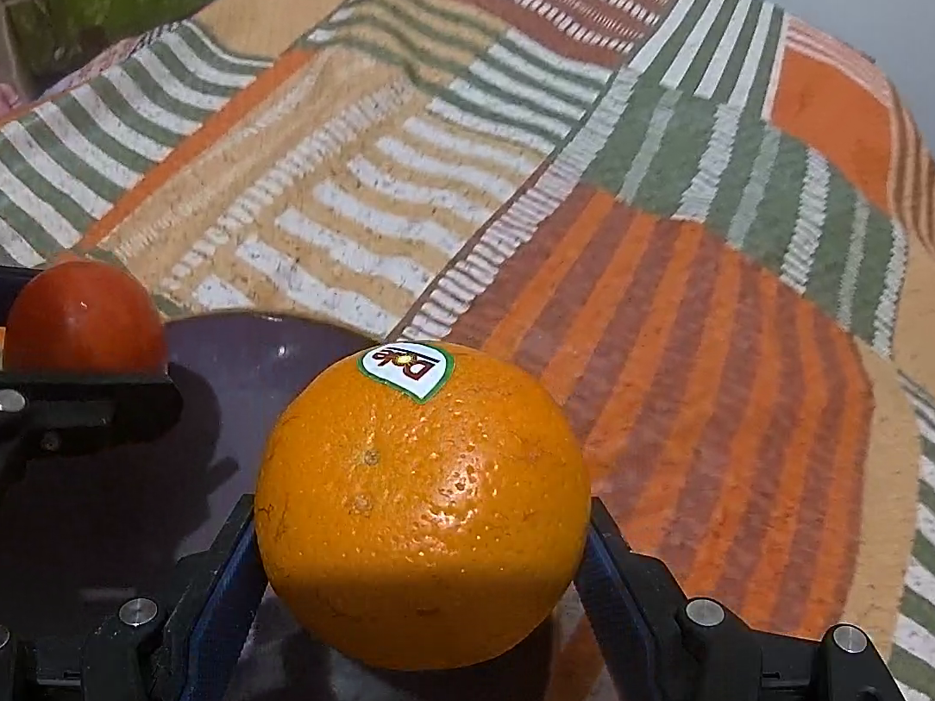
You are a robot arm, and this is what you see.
Between the striped patchwork cloth and the large Dole orange @ [424, 487], which is nearer the lens? Reply in plain English. Answer: The large Dole orange is nearer the lens.
How wide should I open the fingers to get around the large Dole orange @ [424, 487]? Reply in plain English. Answer: I'd estimate 0.060 m.
